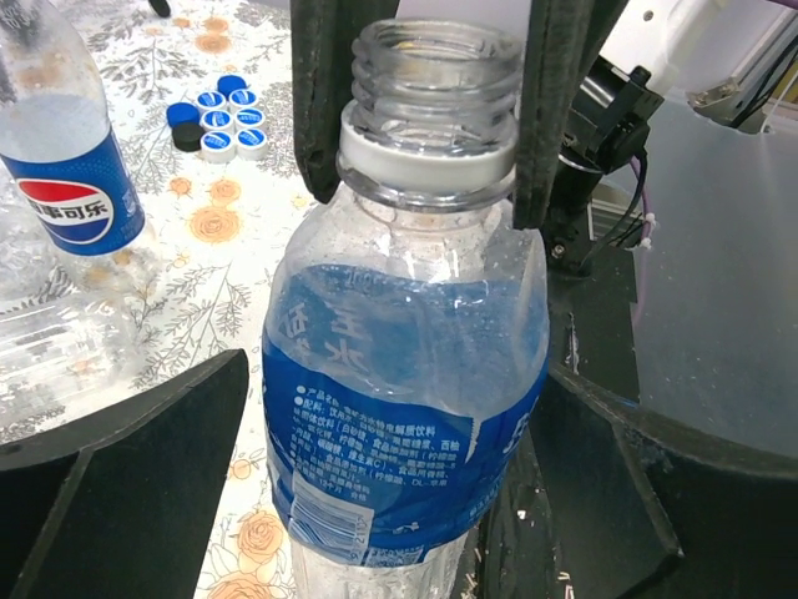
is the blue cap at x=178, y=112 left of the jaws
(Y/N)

Y

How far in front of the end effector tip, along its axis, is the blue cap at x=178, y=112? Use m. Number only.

0.360

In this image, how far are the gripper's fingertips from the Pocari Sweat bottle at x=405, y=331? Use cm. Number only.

6.6

